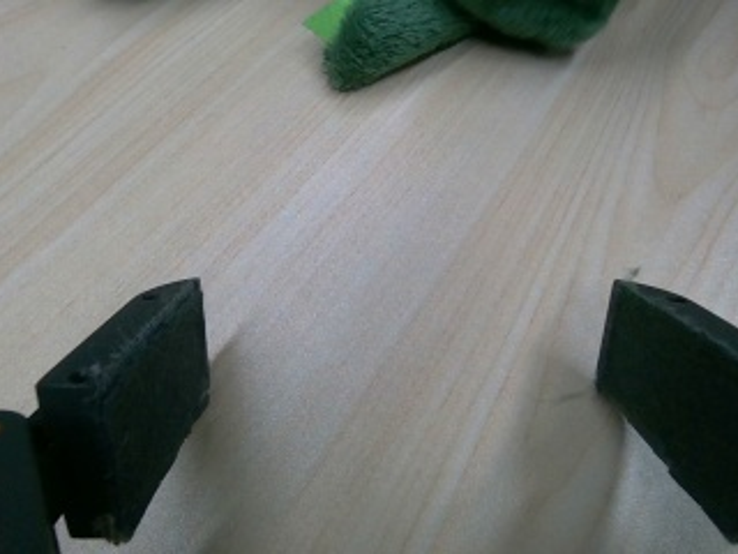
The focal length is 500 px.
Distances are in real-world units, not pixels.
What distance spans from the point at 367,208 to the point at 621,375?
0.218 ft

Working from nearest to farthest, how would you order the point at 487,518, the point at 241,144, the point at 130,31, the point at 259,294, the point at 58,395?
the point at 58,395
the point at 487,518
the point at 259,294
the point at 241,144
the point at 130,31

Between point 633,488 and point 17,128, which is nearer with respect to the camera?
point 633,488

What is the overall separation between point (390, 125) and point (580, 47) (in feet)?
0.22

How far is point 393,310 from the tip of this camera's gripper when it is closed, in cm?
0.3

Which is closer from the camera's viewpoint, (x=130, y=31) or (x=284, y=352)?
(x=284, y=352)

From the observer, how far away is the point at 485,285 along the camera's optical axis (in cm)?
11.4

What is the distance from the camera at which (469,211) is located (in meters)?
0.12

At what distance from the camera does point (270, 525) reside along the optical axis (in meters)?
0.09

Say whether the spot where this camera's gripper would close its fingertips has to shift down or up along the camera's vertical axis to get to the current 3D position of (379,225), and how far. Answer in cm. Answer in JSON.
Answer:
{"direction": "up", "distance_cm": 2.0}

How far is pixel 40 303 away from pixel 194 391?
0.175ft

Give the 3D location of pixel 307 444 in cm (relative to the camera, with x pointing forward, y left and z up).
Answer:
(9.7, 1.2, -3.3)

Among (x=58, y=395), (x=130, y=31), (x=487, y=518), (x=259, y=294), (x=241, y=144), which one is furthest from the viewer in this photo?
(x=130, y=31)

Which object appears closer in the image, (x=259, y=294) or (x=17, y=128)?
(x=259, y=294)

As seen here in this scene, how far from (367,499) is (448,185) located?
0.249 ft

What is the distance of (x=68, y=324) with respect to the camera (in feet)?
0.35

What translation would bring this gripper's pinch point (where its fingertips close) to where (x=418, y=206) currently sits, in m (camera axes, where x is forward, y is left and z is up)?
(0.011, -0.005, 0.025)

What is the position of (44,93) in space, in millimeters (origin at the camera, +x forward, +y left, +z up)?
(140, 93, 53)

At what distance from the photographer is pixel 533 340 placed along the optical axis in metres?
0.11

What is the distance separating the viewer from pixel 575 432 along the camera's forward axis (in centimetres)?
9.9

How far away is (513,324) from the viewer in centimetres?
11.0

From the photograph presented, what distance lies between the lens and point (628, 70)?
0.487ft

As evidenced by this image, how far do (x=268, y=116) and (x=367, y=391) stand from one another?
0.08m

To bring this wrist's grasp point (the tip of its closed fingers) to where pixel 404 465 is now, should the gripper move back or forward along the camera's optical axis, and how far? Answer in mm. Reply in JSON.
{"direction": "back", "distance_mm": 18}

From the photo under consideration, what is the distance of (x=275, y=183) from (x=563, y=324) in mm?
76

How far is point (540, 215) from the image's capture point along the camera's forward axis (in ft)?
0.41

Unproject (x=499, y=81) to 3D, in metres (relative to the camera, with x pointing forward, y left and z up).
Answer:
(0.145, -0.038, 0.056)
